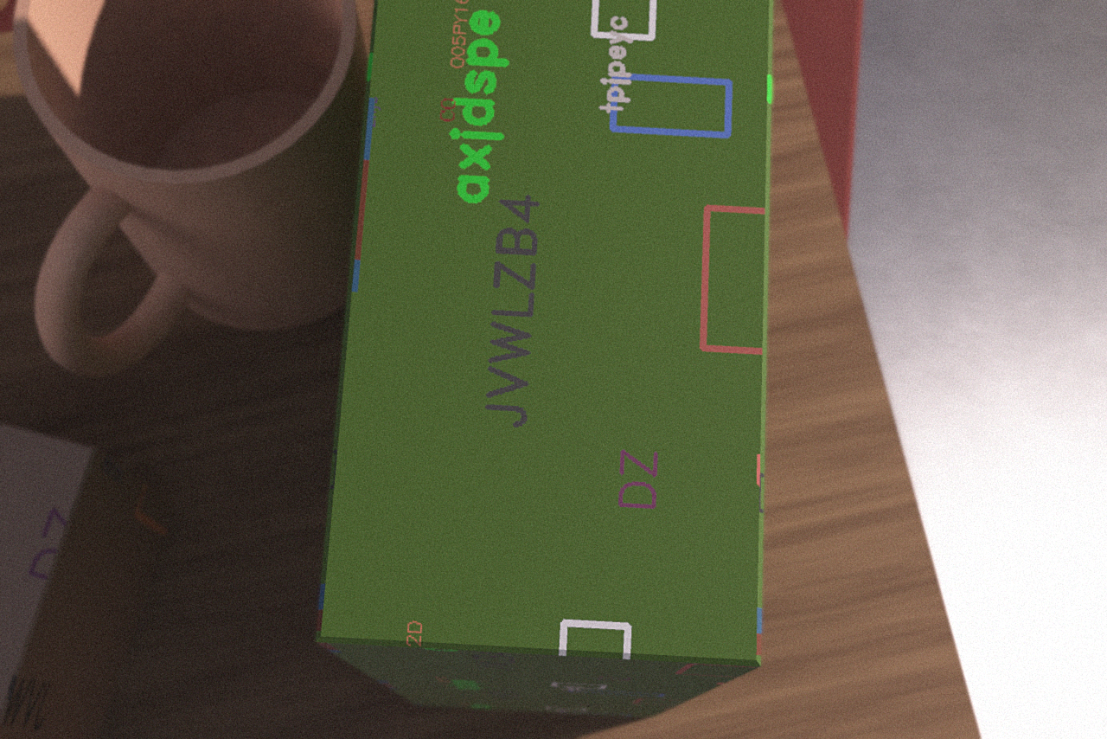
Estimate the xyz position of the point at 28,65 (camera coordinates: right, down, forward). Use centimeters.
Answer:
(-11.5, -6.7, 33.9)

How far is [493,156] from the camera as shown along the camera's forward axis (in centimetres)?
23.8

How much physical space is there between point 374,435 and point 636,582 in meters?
0.04

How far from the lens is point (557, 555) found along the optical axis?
0.22m

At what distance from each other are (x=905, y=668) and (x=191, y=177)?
0.23m

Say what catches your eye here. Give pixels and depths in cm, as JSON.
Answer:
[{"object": "mug", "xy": [197, 114], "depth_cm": 45.4}]

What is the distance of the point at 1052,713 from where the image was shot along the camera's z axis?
116.3 centimetres

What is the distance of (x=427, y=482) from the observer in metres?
0.23

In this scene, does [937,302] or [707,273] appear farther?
[937,302]

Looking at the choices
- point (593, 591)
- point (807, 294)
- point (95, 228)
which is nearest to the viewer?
point (593, 591)

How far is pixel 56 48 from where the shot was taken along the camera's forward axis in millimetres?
362

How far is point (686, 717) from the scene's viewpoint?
0.42 m

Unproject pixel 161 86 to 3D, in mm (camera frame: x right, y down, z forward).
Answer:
(-108, -78, 427)

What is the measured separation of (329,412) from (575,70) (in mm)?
214

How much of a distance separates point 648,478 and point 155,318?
221 millimetres

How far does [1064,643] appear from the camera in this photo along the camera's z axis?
117.6 centimetres

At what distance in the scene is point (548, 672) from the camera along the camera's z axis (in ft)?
0.85

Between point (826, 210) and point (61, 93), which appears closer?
point (61, 93)
